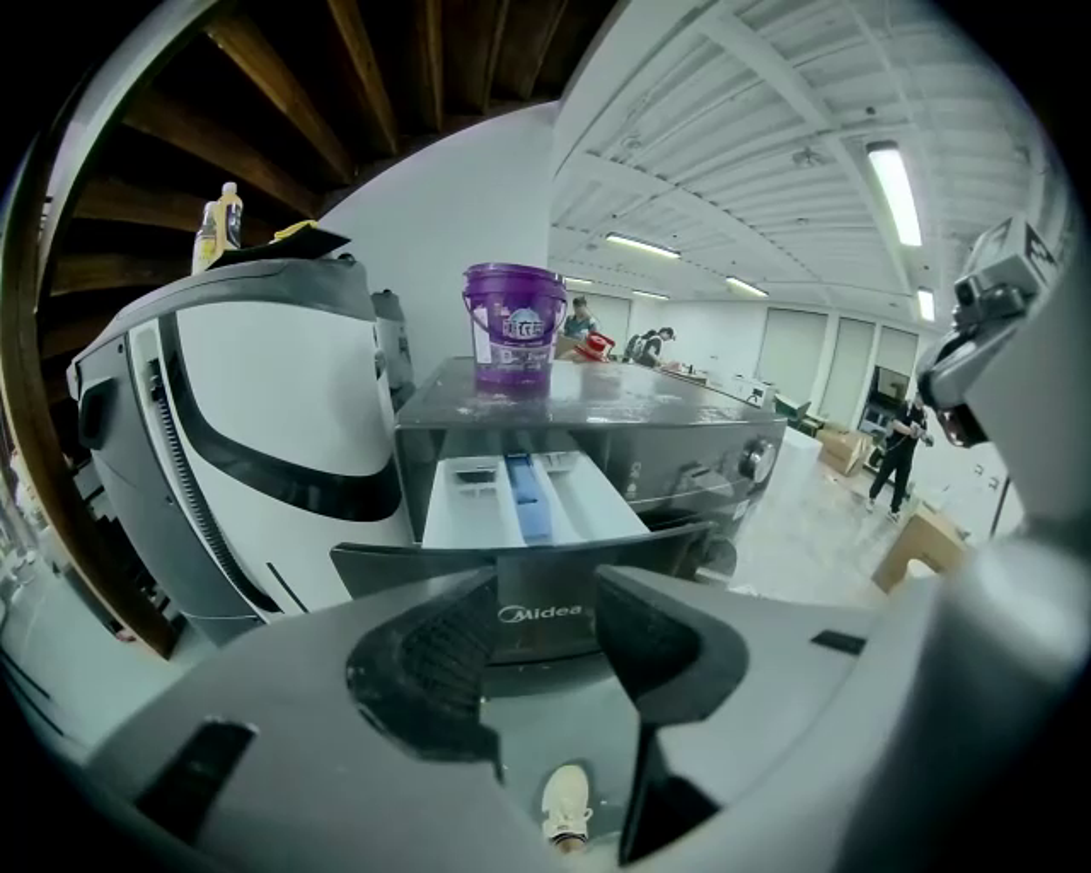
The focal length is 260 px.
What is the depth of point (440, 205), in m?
1.188
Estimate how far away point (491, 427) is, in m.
0.243
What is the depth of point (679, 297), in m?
5.722
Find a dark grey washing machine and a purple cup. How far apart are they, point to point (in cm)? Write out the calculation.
Dark grey washing machine: pixel (687, 456), depth: about 30.2 cm
Purple cup: pixel (517, 304), depth: about 36.3 cm
Offset in the image plane: about 31.8 cm
Depth offset = 36.3 - 30.2 = 6.1 cm
Straight-line distance = sqrt(offset in the image plane^2 + depth offset^2) = sqrt(31.8^2 + 6.1^2) = 32.4 cm
